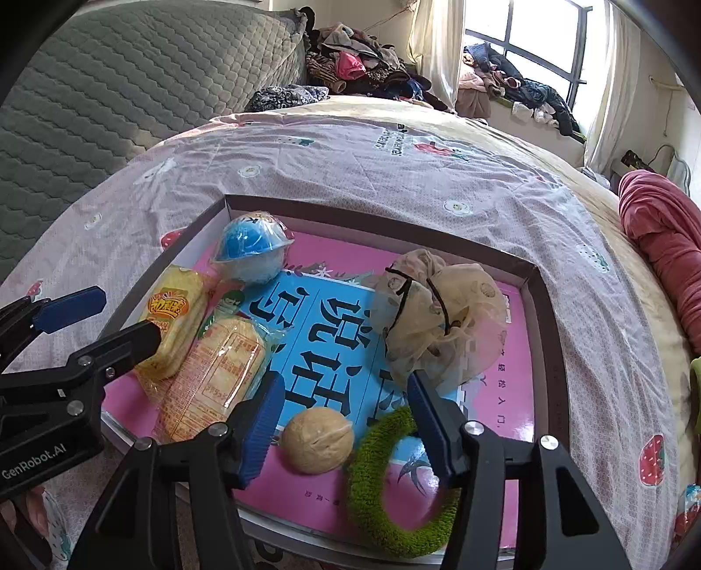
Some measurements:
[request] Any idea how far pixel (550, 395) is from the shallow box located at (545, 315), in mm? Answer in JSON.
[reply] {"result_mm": 65}
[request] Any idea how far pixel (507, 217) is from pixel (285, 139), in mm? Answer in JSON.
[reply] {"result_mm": 387}
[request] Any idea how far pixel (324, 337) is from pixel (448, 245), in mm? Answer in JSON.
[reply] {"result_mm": 129}
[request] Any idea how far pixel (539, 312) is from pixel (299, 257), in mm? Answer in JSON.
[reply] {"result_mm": 206}
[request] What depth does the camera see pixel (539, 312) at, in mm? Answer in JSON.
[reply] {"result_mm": 177}
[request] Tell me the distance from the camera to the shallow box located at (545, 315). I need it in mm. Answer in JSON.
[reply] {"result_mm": 169}
